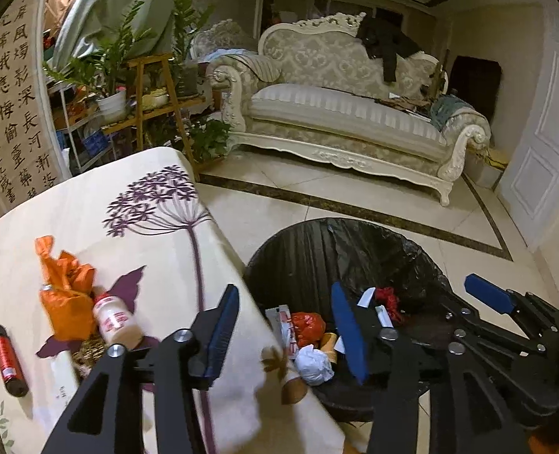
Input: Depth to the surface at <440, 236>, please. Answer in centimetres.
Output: The depth is 115.1cm.
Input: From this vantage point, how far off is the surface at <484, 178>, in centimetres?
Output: Looks like 168.5cm.
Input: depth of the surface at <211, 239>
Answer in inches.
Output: Depth: 7.6in.
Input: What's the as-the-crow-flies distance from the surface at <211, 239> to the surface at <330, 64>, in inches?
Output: Somewhere around 75.1in.
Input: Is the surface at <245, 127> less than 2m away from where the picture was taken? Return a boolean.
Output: True
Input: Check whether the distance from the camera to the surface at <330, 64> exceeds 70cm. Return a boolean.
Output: True
